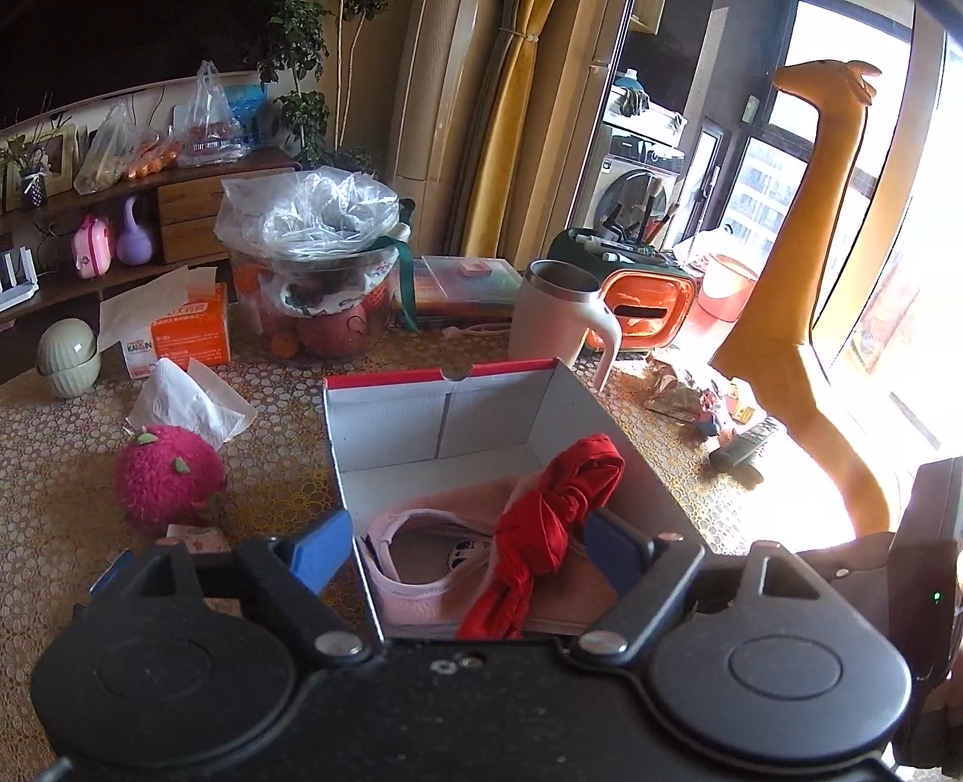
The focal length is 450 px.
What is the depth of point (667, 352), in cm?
62.2
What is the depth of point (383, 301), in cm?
52.6
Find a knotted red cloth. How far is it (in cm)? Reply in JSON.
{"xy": [583, 476], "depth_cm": 28.9}
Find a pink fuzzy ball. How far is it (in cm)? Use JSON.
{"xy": [168, 476], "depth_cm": 26.7}
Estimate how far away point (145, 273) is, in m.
1.204
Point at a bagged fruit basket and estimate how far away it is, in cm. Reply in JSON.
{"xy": [316, 242], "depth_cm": 38.5}
